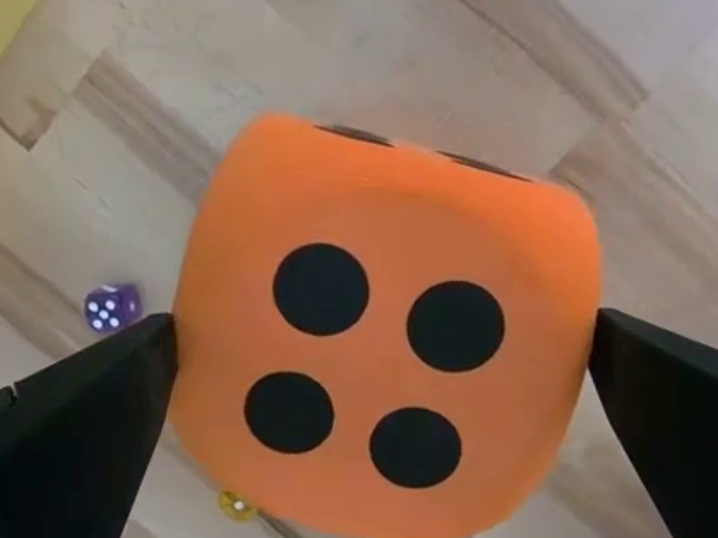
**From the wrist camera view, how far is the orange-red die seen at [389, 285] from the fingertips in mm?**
That's about 16 millimeters.

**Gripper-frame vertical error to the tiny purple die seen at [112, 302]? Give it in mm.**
It's 24 millimeters down.

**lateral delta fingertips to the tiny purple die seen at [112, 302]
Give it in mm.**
Should be 84 millimeters to the left.

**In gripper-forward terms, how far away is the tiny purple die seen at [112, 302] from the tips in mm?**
69 millimeters more.

